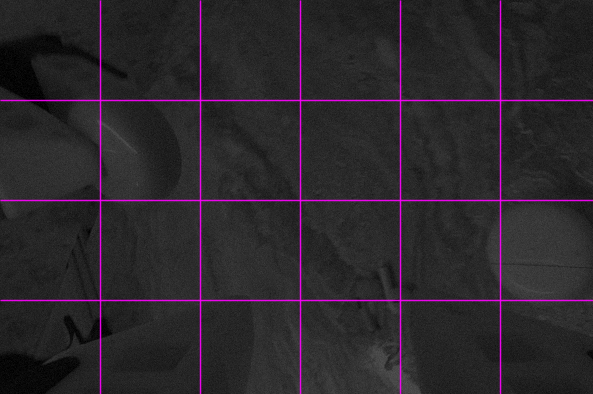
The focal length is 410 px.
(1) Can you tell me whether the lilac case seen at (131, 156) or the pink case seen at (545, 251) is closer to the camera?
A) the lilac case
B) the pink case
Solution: A
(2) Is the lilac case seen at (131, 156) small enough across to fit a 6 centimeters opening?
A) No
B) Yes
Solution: B
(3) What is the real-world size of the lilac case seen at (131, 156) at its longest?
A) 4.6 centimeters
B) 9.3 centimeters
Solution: A
